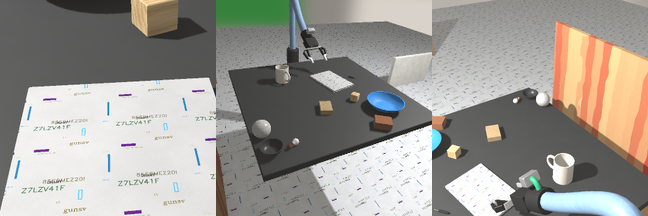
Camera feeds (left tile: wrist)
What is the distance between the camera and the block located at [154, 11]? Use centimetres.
43.6 centimetres
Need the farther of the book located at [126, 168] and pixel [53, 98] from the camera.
pixel [53, 98]
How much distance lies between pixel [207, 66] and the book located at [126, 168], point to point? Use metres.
0.152 metres
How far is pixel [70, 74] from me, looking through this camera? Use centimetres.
40.5 centimetres
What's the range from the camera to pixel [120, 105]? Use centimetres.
34.9 centimetres
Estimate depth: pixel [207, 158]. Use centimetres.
29.7 centimetres
